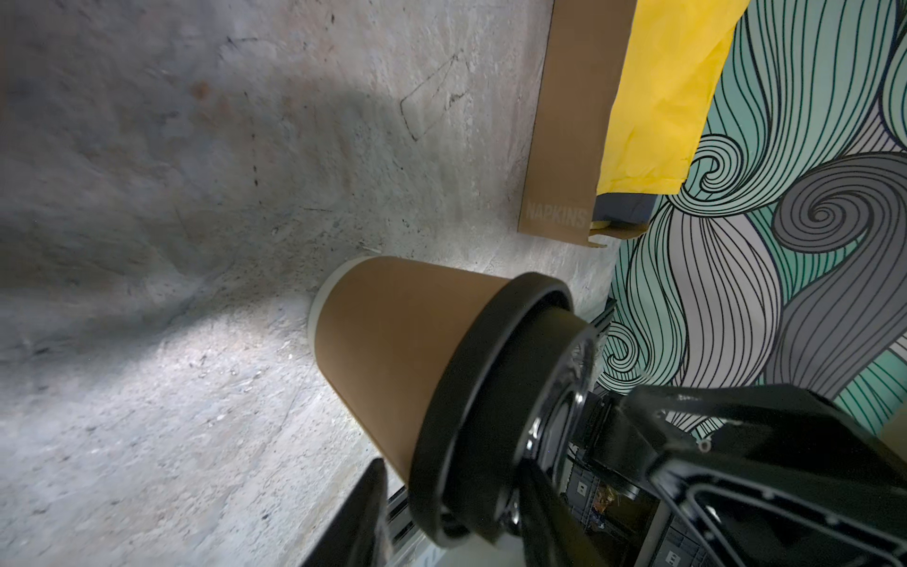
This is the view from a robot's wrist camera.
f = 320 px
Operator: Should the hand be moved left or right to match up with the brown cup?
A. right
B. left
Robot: B
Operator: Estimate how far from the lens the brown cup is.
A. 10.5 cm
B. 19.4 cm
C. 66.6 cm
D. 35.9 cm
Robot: A
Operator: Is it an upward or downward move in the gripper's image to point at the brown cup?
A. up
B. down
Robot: A
